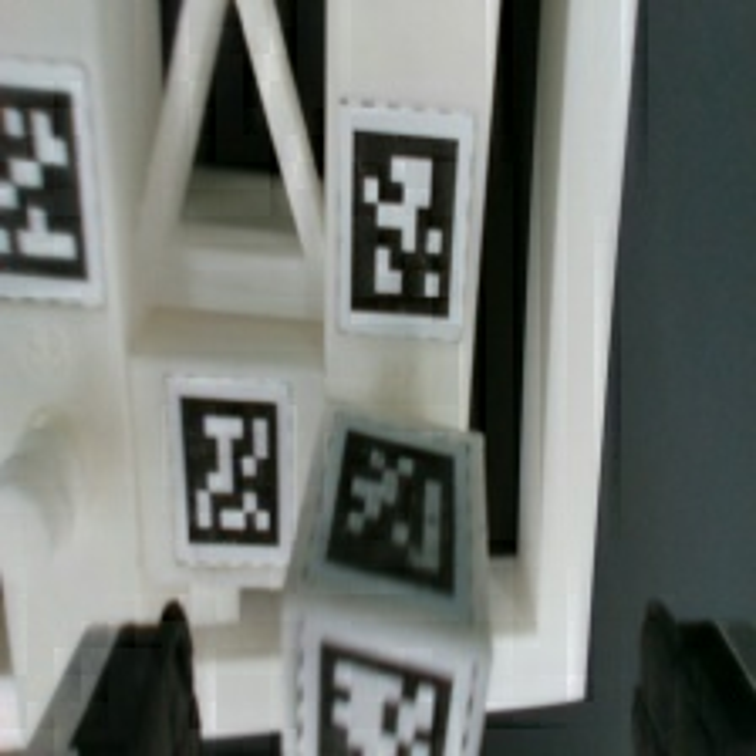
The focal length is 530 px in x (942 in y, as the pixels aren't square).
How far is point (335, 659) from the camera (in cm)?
8.2
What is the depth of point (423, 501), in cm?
9.2
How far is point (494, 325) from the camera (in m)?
0.21
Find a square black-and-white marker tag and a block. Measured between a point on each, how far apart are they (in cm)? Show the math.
Square black-and-white marker tag: at (48, 214), depth ≈ 10.3 cm
Block: at (386, 646), depth ≈ 8.0 cm
Gap in the image plane ≈ 7.6 cm
Depth gap = 10.3 - 8.0 = 2.3 cm
Straight-line distance = √(gap in the image plane² + depth gap²) = √(7.6² + 2.3²) = 7.9 cm
